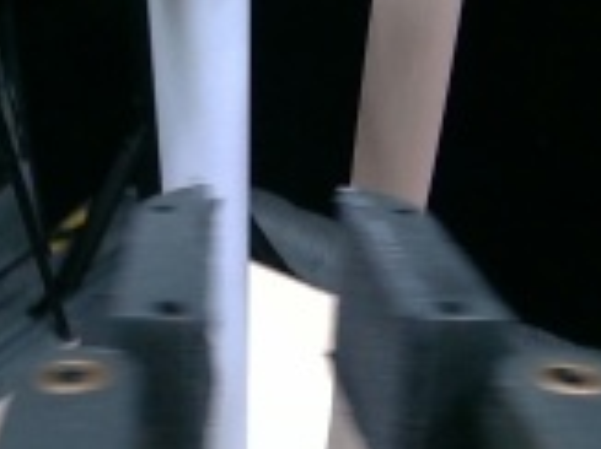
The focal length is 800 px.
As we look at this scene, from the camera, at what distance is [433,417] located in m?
0.084

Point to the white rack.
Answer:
[204,93]

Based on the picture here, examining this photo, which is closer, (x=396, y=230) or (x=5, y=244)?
(x=396, y=230)

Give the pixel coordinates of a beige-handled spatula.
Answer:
(407, 38)

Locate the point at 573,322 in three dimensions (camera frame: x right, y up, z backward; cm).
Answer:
(48.5, -17.7, -148.3)

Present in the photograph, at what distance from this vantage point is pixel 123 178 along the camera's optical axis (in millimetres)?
1648

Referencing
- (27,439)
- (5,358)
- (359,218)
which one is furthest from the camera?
(5,358)

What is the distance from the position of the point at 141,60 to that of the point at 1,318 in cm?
59.2

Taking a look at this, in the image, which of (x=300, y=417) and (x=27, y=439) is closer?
(x=27, y=439)

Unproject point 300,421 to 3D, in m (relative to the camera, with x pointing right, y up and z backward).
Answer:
(-0.001, -0.143, -0.578)

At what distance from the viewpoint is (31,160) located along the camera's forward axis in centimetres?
160.7

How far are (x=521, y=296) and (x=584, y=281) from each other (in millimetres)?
122

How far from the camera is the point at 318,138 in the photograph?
1.687 meters

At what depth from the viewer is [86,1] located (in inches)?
60.50

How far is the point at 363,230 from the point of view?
0.333 ft

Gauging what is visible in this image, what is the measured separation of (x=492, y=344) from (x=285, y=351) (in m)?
0.562

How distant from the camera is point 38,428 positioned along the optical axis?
0.064 m

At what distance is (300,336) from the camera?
0.655 meters

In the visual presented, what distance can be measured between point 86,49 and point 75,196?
339 mm
